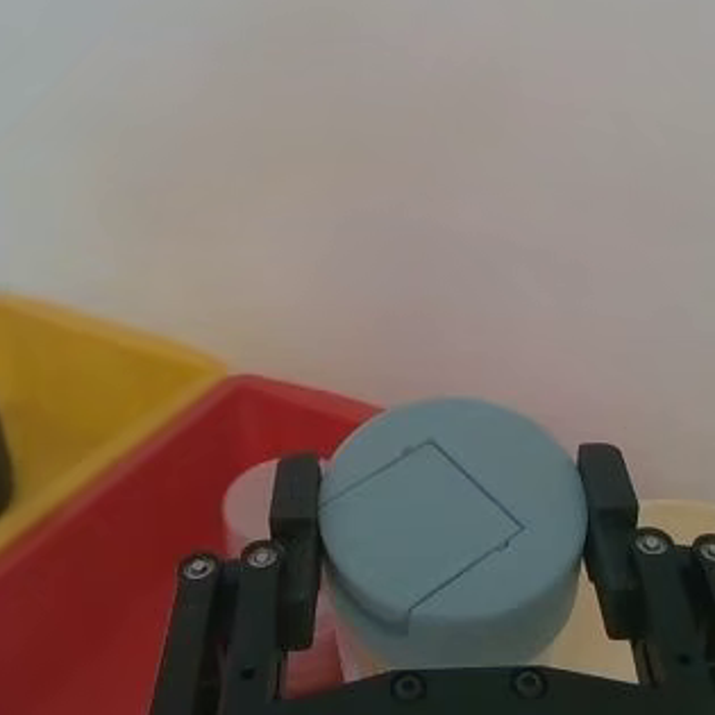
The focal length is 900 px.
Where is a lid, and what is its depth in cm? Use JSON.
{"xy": [450, 507], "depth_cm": 16.1}
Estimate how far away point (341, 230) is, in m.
0.463
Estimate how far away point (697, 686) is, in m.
0.126
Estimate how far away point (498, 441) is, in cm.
17.0
